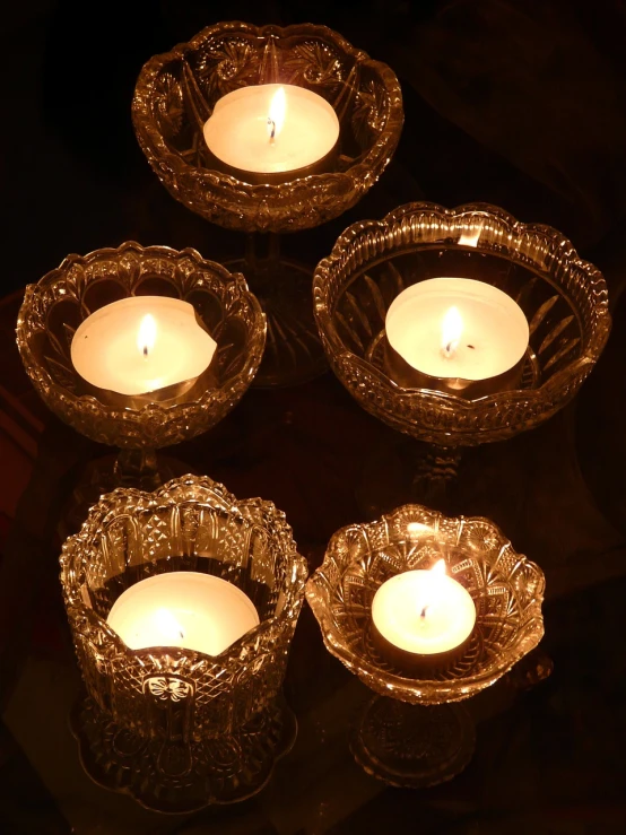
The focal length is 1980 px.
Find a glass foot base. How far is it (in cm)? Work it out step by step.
Pixel: (197, 758)
Endpoints: (81, 760), (287, 751)
Apparent size = √((287 - 81)² + (760 - 751)²) = 206 px
Real size ≈ 7.8 cm
Depth = focal length × real size / apparent size = 1980 × 7.8 / 206 = 75.0 cm
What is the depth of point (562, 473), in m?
0.847
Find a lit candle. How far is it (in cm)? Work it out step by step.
Pixel: (183, 612)
Endpoints: (109, 614), (257, 612)
Apparent size = √((257 - 109)² + (614 - 612)²) = 148 px
Real size ≈ 5.7 cm
Depth = focal length × real size / apparent size = 1980 × 5.7 / 148 = 76.3 cm
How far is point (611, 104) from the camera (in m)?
0.952
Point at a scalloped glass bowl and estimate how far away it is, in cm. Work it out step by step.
Pixel: (492, 261)
Endpoints: (313, 293), (607, 336)
Apparent size = √((607 - 313)² + (336 - 293)²) = 297 px
Real size ≈ 12.5 cm
Depth = focal length × real size / apparent size = 1980 × 12.5 / 297 = 83.3 cm
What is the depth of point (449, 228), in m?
0.852
